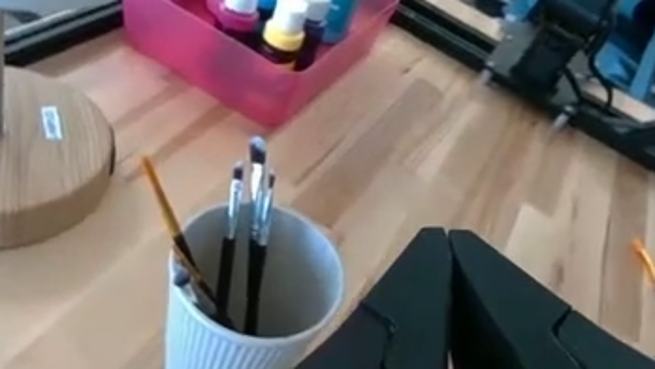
1. Measure how far the point at (142, 328) and the pink tray near (187, 23) are from each other. Reply in plain English.
The 3D distance between the point at (142, 328) and the pink tray near (187, 23) comes to 0.262 m.
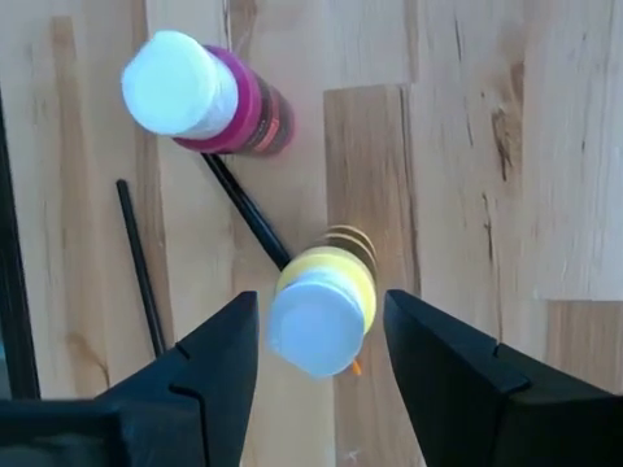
2. Measure how far the small yellow bottle near (318, 305) and the point at (204, 170) are from each other. Reply in plain English.
The 3D distance between the small yellow bottle near (318, 305) and the point at (204, 170) comes to 0.130 m.
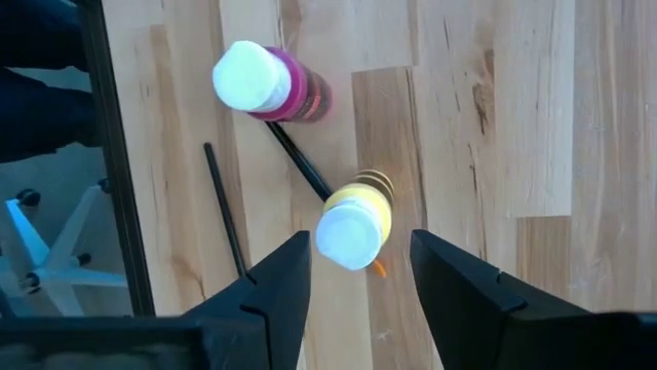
3. Measure how far the magenta bottle near (269, 84) and the white cap near (349, 223) are from each other. Reply in plain English.
The 3D distance between the magenta bottle near (269, 84) and the white cap near (349, 223) comes to 0.064 m.
